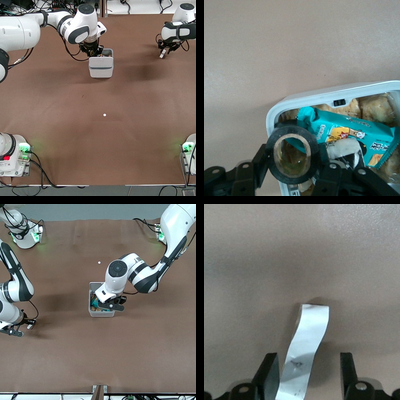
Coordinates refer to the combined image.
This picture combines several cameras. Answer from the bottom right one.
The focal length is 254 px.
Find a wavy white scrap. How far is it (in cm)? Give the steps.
Pixel: (303, 353)
Edge pixels: (288, 349), (314, 356)
Apparent span = sqrt((314 - 288)**2 + (356 - 349)**2) = 27 px
True span ~ 1.8 cm
Distance = focal length * true span / apparent span = 254 * 1.8 / 27 = 16.9 cm
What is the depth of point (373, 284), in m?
0.171
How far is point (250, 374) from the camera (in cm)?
18.1
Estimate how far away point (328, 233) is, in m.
0.164
